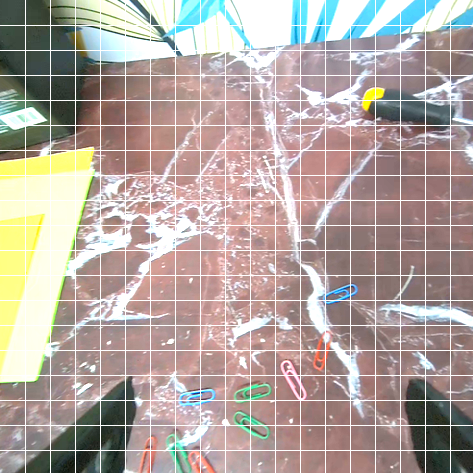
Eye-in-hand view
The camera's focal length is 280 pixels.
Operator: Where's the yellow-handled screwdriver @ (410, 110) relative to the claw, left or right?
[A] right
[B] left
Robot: [A]
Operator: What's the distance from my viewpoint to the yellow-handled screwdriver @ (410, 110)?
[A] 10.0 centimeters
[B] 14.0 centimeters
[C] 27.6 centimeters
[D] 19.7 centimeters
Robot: [C]
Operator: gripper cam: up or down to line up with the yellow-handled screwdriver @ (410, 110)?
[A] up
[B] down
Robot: [A]
